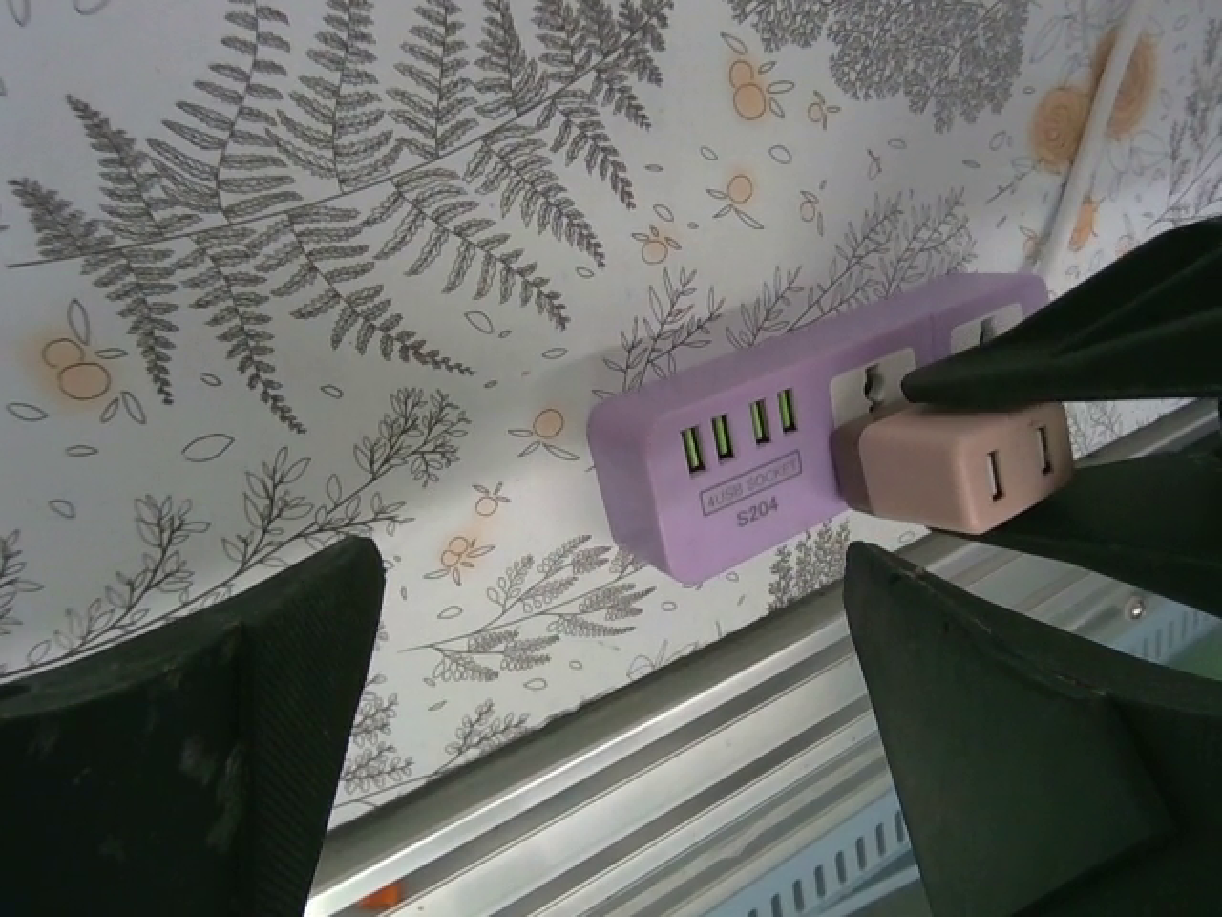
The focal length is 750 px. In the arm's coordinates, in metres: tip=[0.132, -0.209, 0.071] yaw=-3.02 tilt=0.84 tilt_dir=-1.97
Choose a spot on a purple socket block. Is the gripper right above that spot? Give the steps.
Purple socket block: at (694, 524)
Where the gripper would land: (501, 496)
Offset right in the picture: about 0.042 m
Offset up in the picture: about -0.006 m
Picture right, in the arm's axes = (cos(yaw), sin(yaw)) = (cos(-3.02), sin(-3.02)) = (-0.993, -0.121)
Picture up, in the arm's axes = (-sin(yaw), cos(yaw)) = (0.121, -0.993)
Move = offset right * picture right + offset up * picture up = 0.042 * (-0.993, -0.121) + (-0.006) * (0.121, -0.993) = (-0.042, 0.001) m
Target = tip + move = (0.132, -0.209) + (-0.042, 0.001) = (0.090, -0.208) m
Distance to move = sqrt((-0.042)^2 + 0.001^2) = 0.042 m
Lined up (within 0.02 m)? 0.042 >= 0.02, so no
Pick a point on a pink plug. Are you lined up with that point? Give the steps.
Pink plug: at (919, 463)
Where the gripper would land: (501, 496)
Offset right in the picture: about 0.085 m
Offset up in the picture: about 0.012 m
Picture right, in the arm's axes = (cos(yaw), sin(yaw)) = (cos(-3.02), sin(-3.02)) = (-0.993, -0.121)
Picture up, in the arm's axes = (-sin(yaw), cos(yaw)) = (0.121, -0.993)
Move = offset right * picture right + offset up * picture up = 0.085 * (-0.993, -0.121) + 0.012 * (0.121, -0.993) = (-0.083, -0.022) m
Target = tip + move = (0.132, -0.209) + (-0.083, -0.022) = (0.049, -0.231) m
Distance to move = sqrt((-0.083)^2 + (-0.022)^2) = 0.086 m
Lined up (within 0.02 m)? 0.086 >= 0.02, so no
